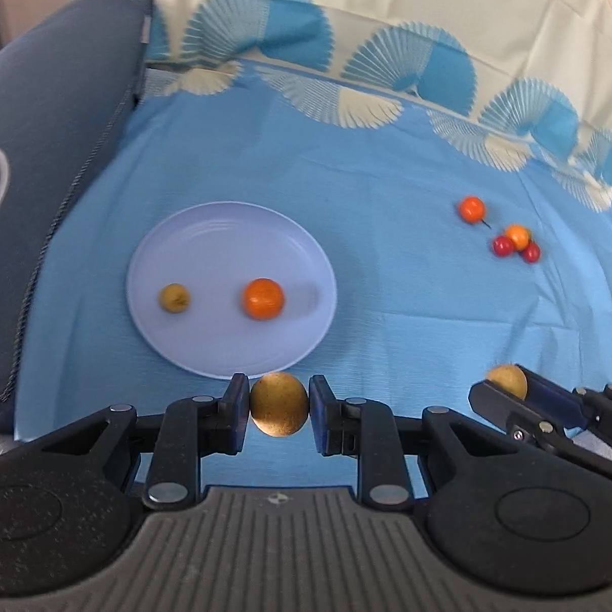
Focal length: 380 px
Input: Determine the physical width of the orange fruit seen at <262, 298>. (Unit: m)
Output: Looks like 0.039 m.
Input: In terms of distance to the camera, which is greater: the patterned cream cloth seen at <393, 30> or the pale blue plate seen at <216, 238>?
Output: The patterned cream cloth is farther.
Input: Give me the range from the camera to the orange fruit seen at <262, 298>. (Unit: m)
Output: Depth: 0.327 m.
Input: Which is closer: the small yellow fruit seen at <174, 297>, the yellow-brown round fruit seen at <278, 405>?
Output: The yellow-brown round fruit, by the look of it.
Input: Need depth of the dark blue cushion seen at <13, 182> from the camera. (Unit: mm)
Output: The dark blue cushion seen at <13, 182> sits about 249 mm away.
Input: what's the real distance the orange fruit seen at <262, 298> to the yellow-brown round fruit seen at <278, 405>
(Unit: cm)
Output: Straight line: 20.2 cm.
